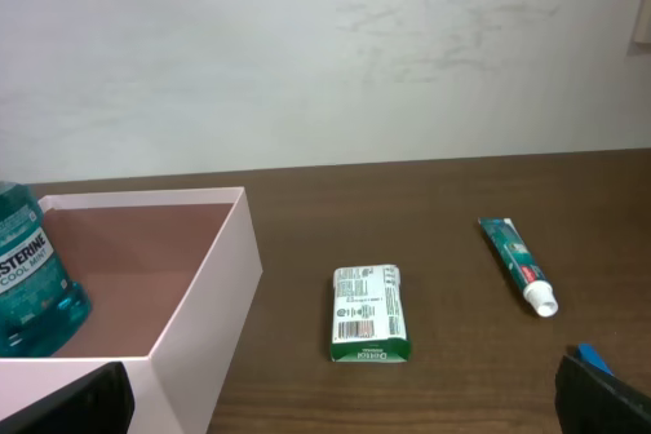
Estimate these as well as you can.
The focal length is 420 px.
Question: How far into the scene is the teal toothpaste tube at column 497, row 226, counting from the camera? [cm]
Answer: approx. 42.0 centimetres

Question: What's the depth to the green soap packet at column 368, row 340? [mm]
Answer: approx. 291 millimetres

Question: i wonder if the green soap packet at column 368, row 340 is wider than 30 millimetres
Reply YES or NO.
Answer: YES

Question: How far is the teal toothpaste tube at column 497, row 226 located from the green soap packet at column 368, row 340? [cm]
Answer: approx. 20.7 centimetres

